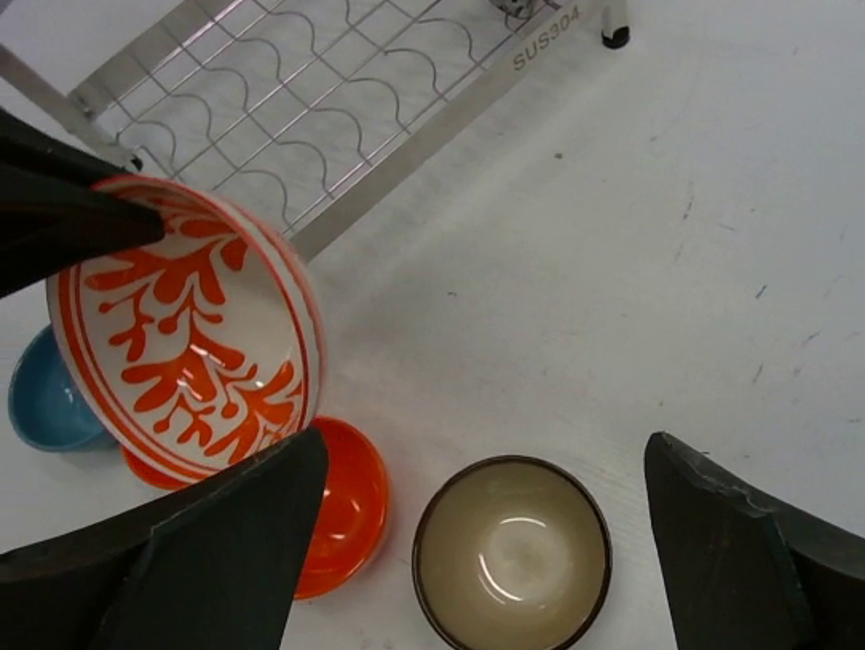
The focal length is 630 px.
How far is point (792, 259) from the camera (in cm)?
42.8
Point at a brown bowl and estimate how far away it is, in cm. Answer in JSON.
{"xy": [513, 559], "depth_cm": 39.4}
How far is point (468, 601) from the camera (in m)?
0.368
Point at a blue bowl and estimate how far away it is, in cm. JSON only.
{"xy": [51, 416], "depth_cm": 49.0}
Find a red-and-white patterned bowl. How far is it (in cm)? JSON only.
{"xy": [189, 332], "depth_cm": 25.9}
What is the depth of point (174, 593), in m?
0.083
